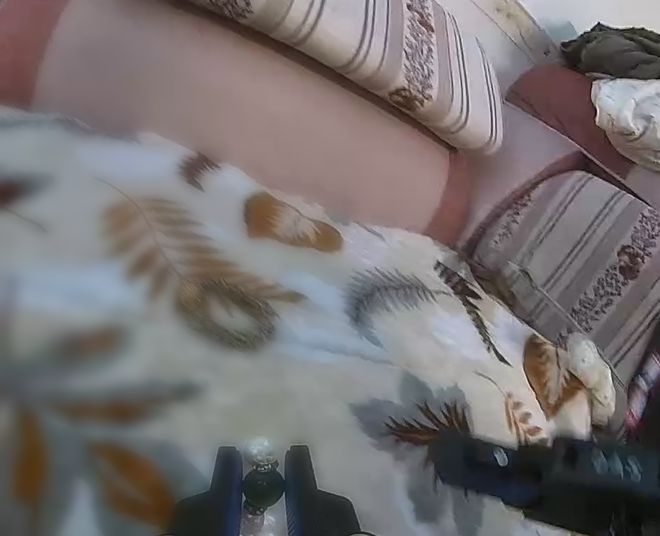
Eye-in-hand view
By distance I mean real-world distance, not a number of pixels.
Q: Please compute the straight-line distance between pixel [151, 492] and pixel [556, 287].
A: Roughly 682 mm in a straight line.
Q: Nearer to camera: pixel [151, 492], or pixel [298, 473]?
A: That would be pixel [298, 473].
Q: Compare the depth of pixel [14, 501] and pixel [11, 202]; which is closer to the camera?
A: That would be pixel [14, 501].
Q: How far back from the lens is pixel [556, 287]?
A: About 662 mm.
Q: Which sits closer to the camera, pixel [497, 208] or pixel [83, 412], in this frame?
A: It looks like pixel [83, 412] is nearer.
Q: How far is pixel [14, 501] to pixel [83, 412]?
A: It's about 54 mm.
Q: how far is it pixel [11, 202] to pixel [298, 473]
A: Estimated: 263 mm.
